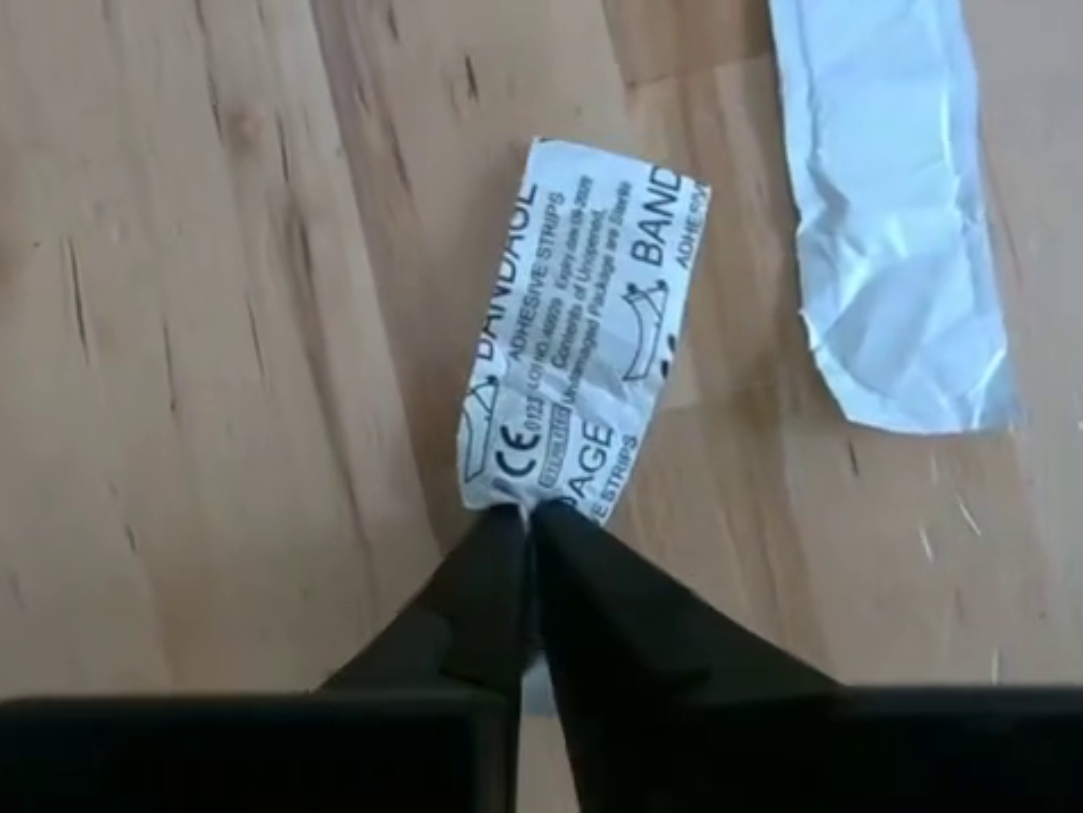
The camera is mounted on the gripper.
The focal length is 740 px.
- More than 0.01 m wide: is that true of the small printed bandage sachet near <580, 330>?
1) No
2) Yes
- 2)
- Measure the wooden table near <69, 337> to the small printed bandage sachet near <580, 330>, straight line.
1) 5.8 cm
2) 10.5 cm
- 1)
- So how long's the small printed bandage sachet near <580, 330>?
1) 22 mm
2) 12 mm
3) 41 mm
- 3)
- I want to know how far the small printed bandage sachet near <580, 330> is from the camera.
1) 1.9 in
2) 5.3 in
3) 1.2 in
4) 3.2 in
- 4)
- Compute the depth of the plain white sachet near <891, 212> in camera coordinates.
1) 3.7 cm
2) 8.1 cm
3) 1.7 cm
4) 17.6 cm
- 2)
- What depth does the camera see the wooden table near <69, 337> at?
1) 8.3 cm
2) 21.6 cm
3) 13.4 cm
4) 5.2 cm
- 1)
